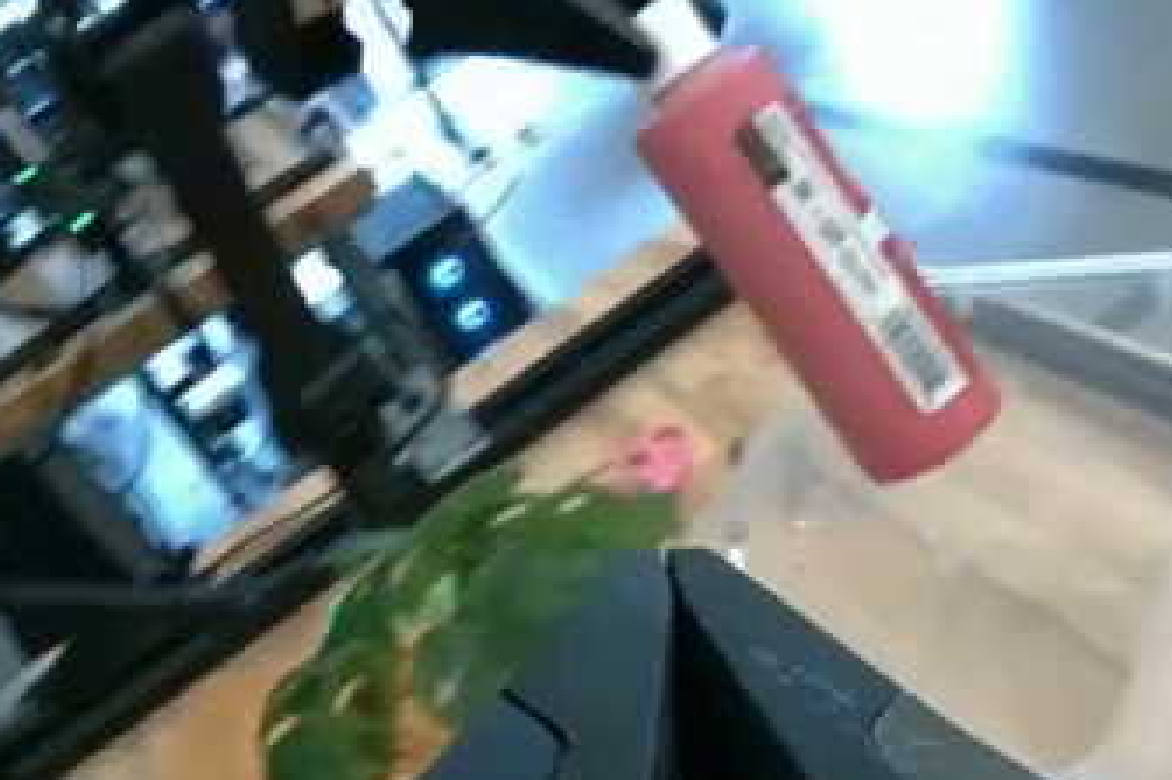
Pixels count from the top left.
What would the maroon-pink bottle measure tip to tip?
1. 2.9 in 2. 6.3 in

2.

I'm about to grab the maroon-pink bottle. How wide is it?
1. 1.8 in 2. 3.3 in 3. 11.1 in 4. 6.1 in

1.

